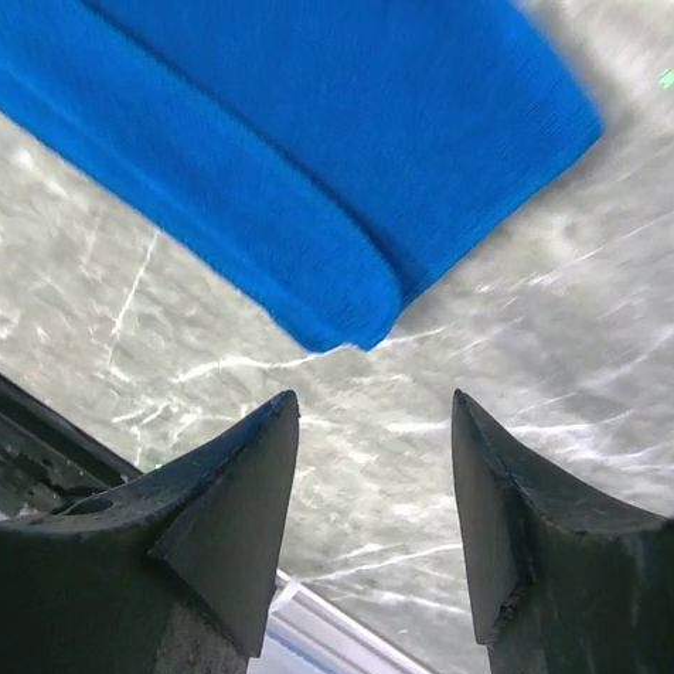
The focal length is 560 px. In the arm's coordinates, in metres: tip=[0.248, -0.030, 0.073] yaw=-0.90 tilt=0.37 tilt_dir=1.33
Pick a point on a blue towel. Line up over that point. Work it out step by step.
Blue towel: pixel (329, 147)
Going straight down, the gripper lands at: (417, 301)
Error right in the image ≈ -0.029 m
Error up in the image ≈ 0.051 m
Image right, in the arm's axes = (cos(yaw), sin(yaw)) = (cos(-0.90), sin(-0.90)) = (0.622, -0.783)
Image up, in the arm's axes = (-sin(yaw), cos(yaw)) = (0.783, 0.622)
Move = error right × image right + error up × image up = -0.029 × (0.622, -0.783) + 0.051 × (0.783, 0.622) = (0.022, 0.054) m
New position = tip + move = (0.248, -0.030) + (0.022, 0.054) = (0.270, 0.024) m
Distance to move = √(0.022² + 0.054²) = 0.058 m
Lined up to begin with (within 0.02 m)? 0.058 ≥ 0.02, so no
